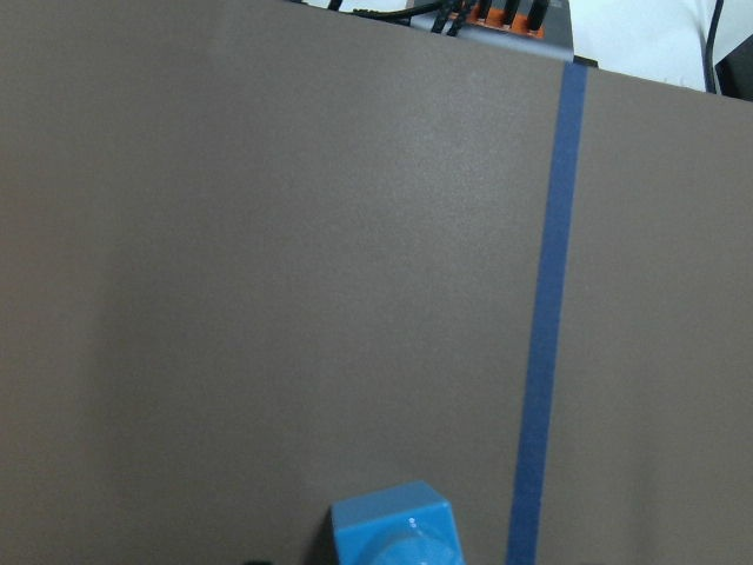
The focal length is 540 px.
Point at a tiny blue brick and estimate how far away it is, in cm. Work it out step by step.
Pixel: (401, 524)
Opposite edges: (333, 523), (453, 523)
Size in the image = 453 − 333 = 120 px
Real size ≈ 3.2 cm
Distance from the camera = focal length × real size / size in the image = 540 × 3.2 / 120 = 14.4 cm
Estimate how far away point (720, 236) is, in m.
0.21
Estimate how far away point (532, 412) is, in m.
0.19
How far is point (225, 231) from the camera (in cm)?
19.0
